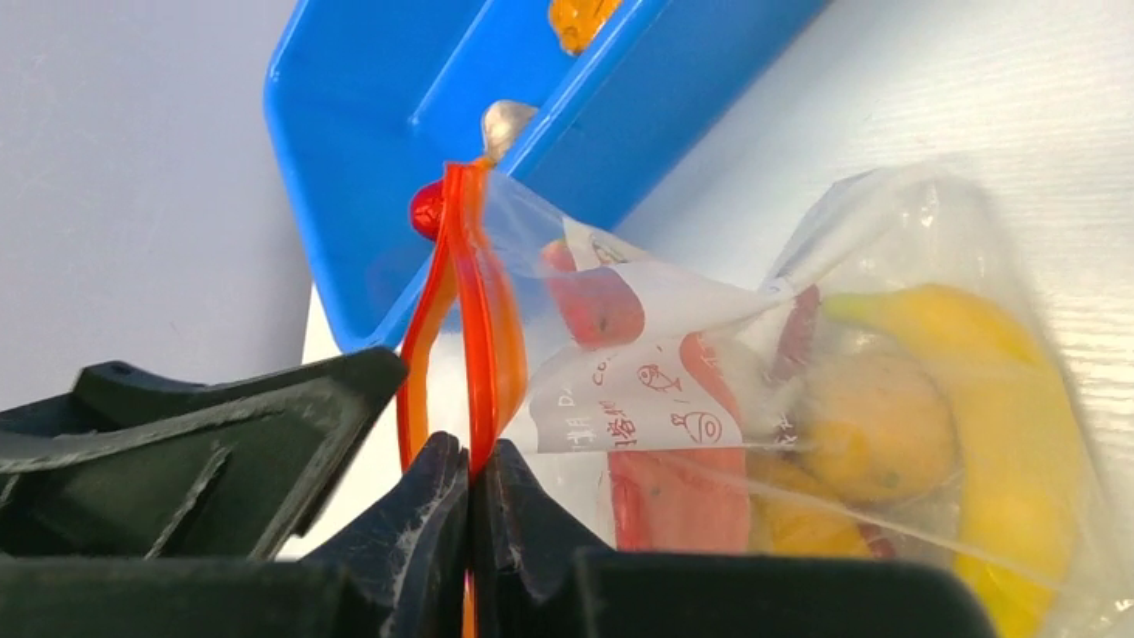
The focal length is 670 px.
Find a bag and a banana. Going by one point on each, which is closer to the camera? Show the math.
Bag: at (823, 414), depth ≈ 30.0 cm
Banana: at (987, 363), depth ≈ 27.0 cm
Depths: 27.0 < 30.0
Closer to the camera: banana
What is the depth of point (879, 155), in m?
0.313
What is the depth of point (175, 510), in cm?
17.0
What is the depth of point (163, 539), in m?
0.168
